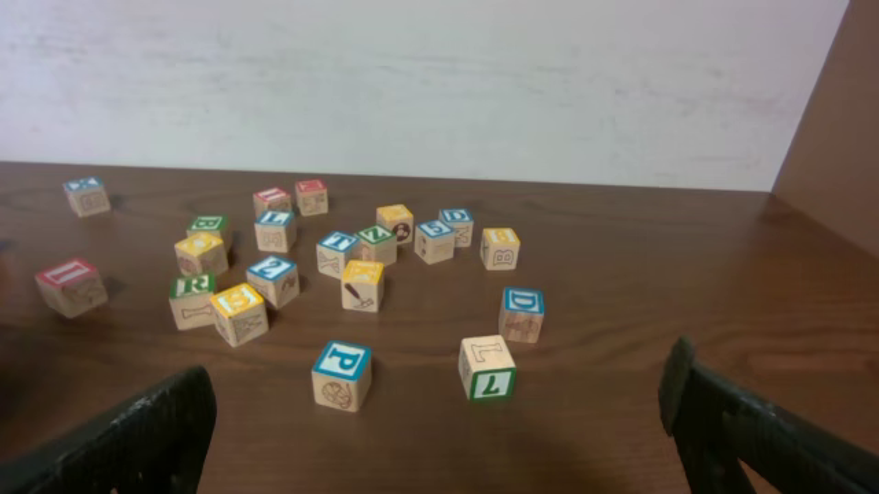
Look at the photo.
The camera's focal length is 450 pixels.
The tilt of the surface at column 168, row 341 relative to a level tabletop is 0°.
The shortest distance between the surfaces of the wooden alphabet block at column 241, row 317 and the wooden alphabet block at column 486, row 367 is 146 mm.
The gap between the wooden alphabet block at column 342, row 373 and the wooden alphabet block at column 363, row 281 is 72 mm.
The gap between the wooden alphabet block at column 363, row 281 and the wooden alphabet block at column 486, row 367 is 91 mm.
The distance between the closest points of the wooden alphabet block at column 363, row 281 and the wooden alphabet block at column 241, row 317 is 59 mm.
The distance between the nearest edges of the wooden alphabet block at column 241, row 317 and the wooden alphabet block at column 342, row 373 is 69 mm.
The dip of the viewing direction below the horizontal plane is 31°.
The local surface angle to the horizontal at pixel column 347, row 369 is 2°.
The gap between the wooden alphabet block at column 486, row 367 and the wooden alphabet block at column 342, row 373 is 58 mm.
